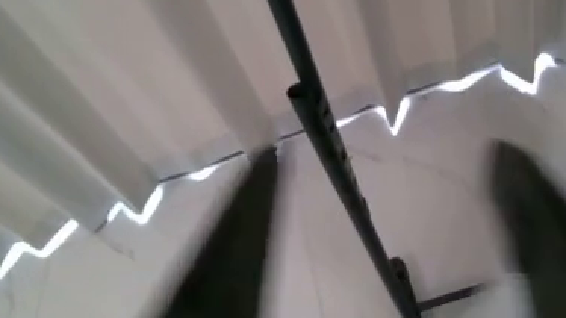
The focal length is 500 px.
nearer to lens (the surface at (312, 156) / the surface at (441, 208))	surface at (441, 208)
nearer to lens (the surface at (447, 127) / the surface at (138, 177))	surface at (447, 127)
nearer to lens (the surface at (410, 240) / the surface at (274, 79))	surface at (410, 240)
